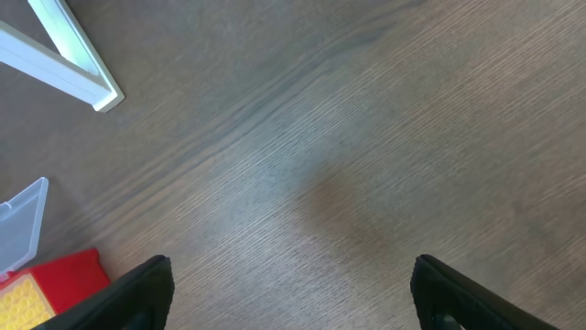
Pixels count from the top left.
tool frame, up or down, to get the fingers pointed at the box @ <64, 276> down
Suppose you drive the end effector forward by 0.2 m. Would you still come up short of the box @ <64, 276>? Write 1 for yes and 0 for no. 0
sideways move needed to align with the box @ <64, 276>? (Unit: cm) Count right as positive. -17.9
